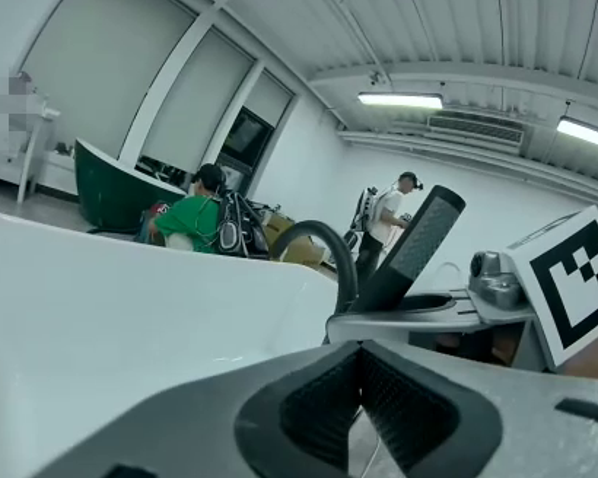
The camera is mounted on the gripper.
What's the distance from my viewpoint to point (352, 34), in m? No need to be exact. Answer in a sentence. Point (352, 34) sits 1.9 m from the camera.
Point (258, 147) is how far from the camera, in m? No need to be exact. Answer in a sentence. Point (258, 147) appears at a camera distance of 3.6 m.
Depth check: which is nearer the camera, point (525, 133) or point (292, 279)? Answer in a sentence. Between point (525, 133) and point (292, 279), the one closer to the camera is point (292, 279).
Looking at this photo, is point (492, 134) or point (260, 175) farther from where the picture was taken? Answer in a sentence. Of point (492, 134) and point (260, 175), the one sitting further away is point (260, 175).
Given 7 m, is point (232, 101) nearer the camera than that? Answer yes or no. Yes.
What distance is there between point (352, 34) and point (232, 101), in m? No need to be exact. Answer in a sentence. The vector from point (352, 34) to point (232, 101) has a length of 1.9 m.
